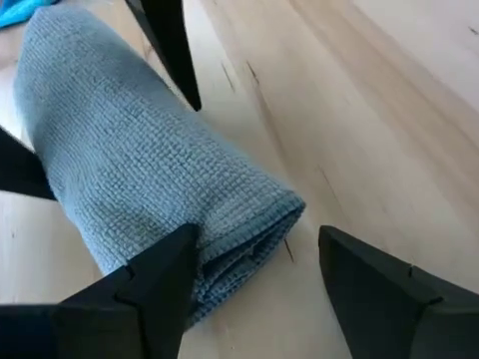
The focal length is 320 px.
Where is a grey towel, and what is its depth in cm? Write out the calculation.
Pixel: (149, 175)
Endpoints: (74, 222), (181, 103)
Size in pixels = √((181 - 74)² + (222 - 103)²) = 160 px
Physical size ≈ 6.1 cm
Distance = focal length × physical size / size in pixels = 320 × 6.1 / 160 = 12.2 cm
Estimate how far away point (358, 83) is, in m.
0.139
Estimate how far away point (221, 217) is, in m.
0.101
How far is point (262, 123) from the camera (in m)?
0.143
